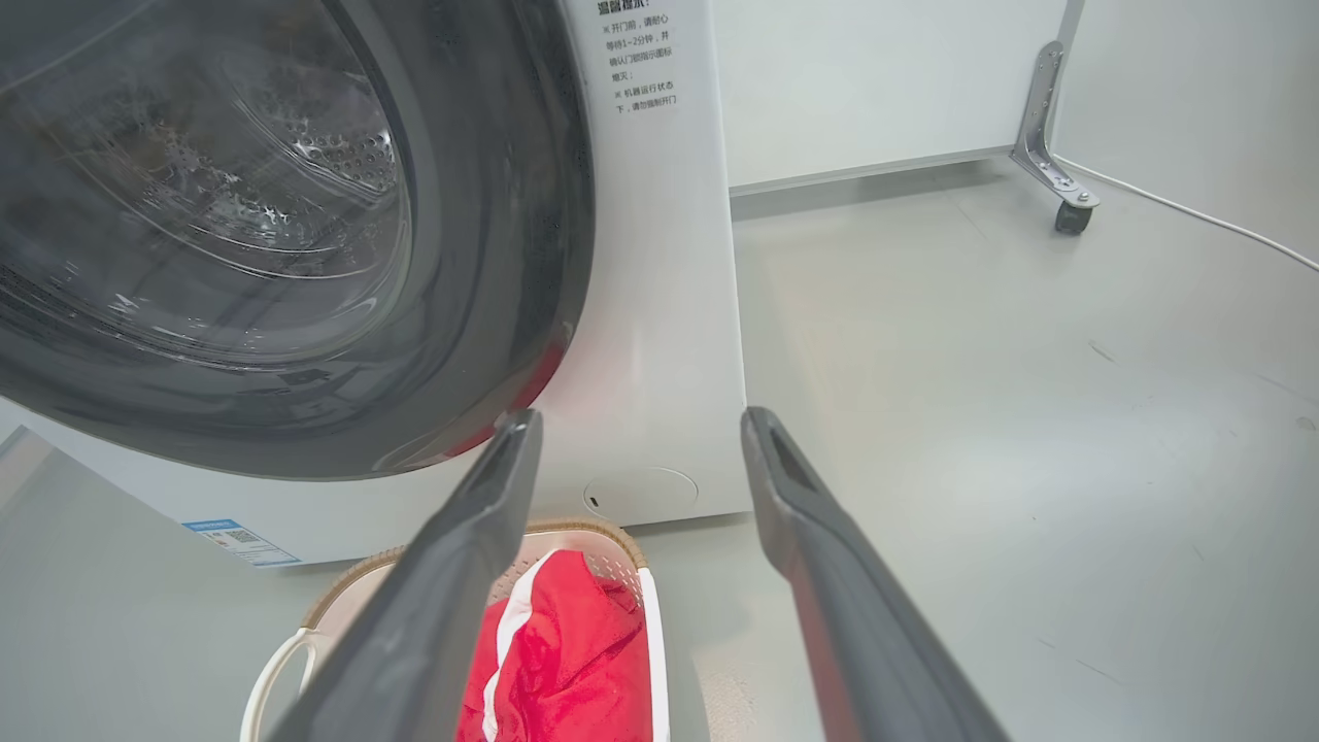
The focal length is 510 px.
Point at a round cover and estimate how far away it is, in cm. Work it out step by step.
Location: (640, 494)
Edge pixels: (586, 501), (696, 489)
Size in pixels = sqrt((696 - 586)^2 + (501 - 489)^2) = 111 px
True size: about 11.5 cm
Depth = focal length * true size / size in pixels = 510 * 11.5 / 111 = 52.8 cm
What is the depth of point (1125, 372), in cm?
60.2
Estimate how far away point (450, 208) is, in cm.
28.1
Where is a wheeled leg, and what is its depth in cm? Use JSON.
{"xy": [1073, 198], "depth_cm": 77.3}
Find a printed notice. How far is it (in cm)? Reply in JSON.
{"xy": [640, 52], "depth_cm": 24.7}
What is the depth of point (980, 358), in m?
0.669
